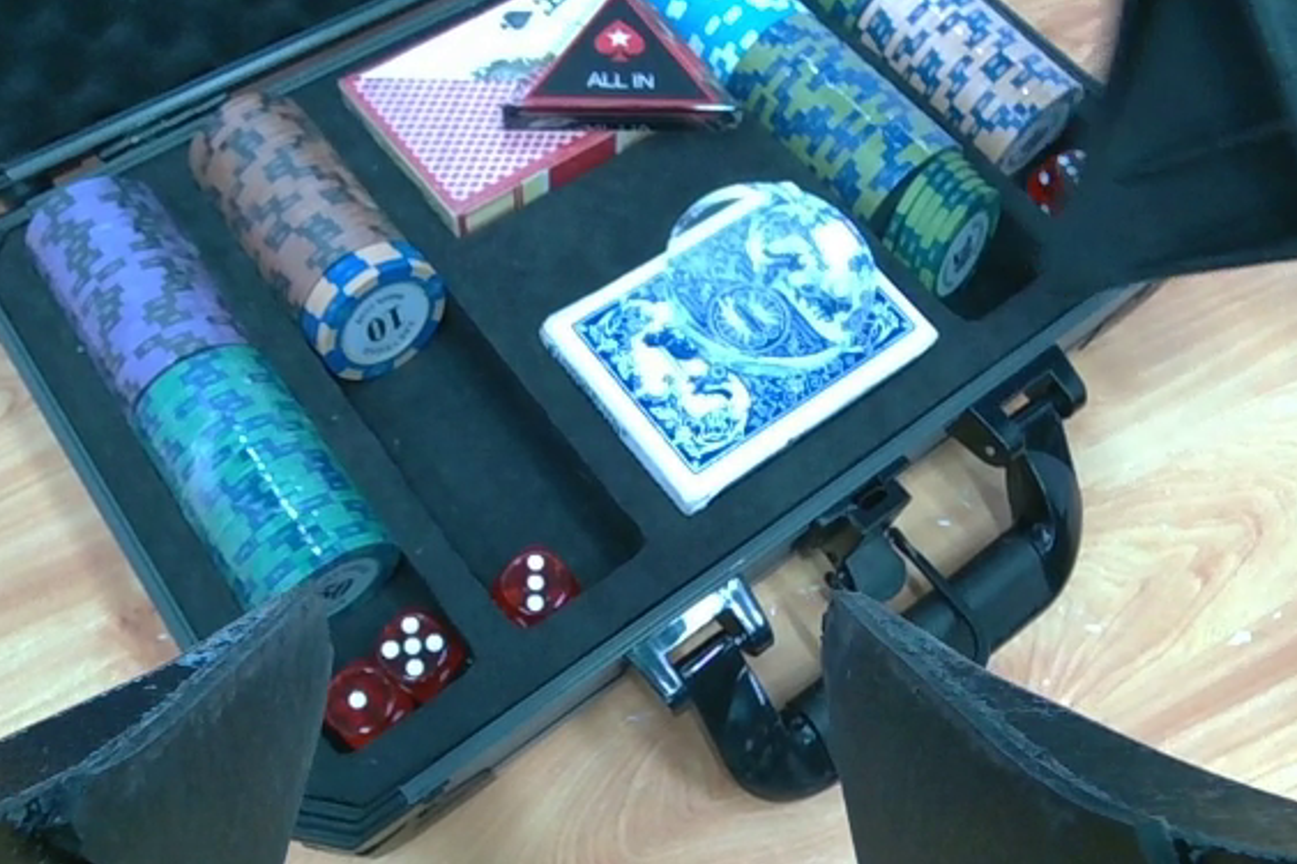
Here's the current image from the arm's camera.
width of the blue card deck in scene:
6 centimeters
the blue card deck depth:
27 centimeters
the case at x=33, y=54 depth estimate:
30 centimeters
